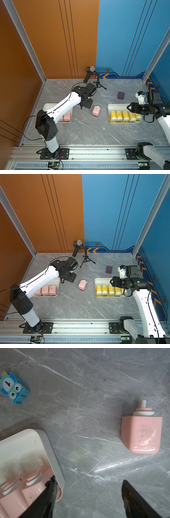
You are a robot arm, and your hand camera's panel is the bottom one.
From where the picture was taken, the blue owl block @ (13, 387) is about 0.239m away.
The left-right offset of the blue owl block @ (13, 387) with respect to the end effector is 0.192m left.
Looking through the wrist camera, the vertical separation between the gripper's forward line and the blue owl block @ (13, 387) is 0.072m up.
